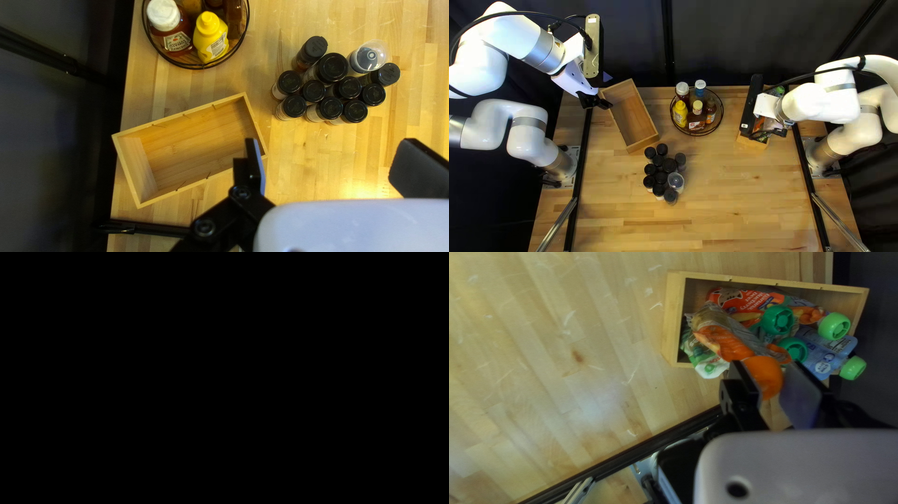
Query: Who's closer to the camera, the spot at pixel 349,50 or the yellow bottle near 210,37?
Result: the yellow bottle near 210,37
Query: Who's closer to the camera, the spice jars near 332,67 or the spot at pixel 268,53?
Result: the spice jars near 332,67
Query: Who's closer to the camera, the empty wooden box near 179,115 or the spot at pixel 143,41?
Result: the empty wooden box near 179,115
